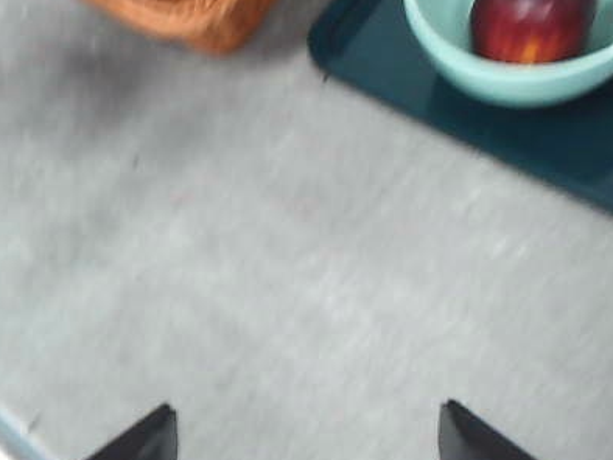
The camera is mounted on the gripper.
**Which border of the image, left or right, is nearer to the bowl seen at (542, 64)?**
right

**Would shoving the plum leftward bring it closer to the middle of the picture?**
yes

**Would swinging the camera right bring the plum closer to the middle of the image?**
yes

